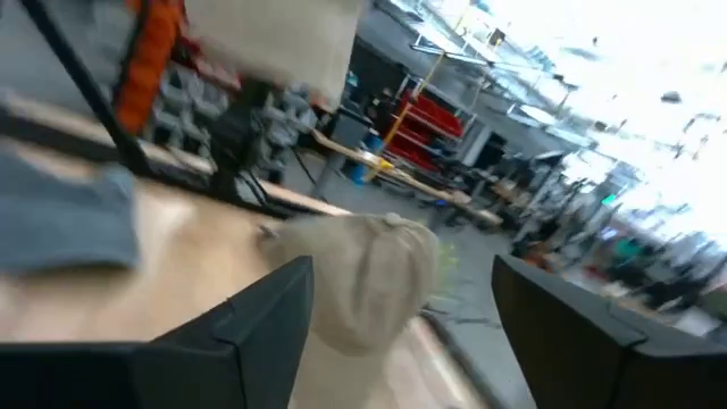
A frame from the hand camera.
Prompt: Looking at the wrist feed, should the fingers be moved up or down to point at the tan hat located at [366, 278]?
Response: down

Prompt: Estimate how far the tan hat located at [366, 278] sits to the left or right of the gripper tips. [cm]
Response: left: 1.0 cm

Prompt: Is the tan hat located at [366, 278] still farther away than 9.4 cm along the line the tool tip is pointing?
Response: yes

